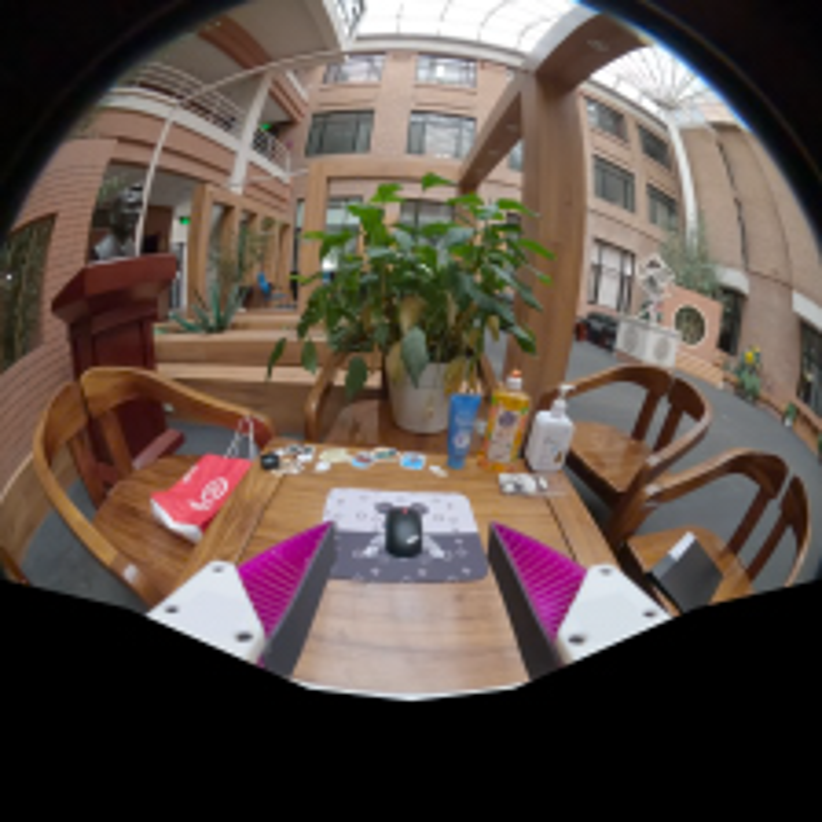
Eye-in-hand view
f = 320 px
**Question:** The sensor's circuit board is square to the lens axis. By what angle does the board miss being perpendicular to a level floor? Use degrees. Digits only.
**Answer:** 24

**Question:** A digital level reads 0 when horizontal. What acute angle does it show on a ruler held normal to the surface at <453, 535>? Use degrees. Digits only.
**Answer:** 90

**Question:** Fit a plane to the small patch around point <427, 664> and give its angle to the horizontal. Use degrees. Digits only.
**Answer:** 0

